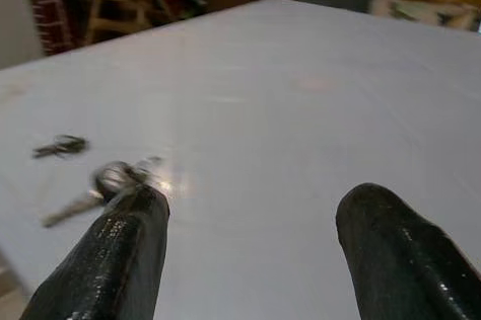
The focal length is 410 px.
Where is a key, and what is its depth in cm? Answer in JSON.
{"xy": [67, 144], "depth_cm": 40.2}
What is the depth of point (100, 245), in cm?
7.1
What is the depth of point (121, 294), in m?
0.063
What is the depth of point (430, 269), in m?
0.066
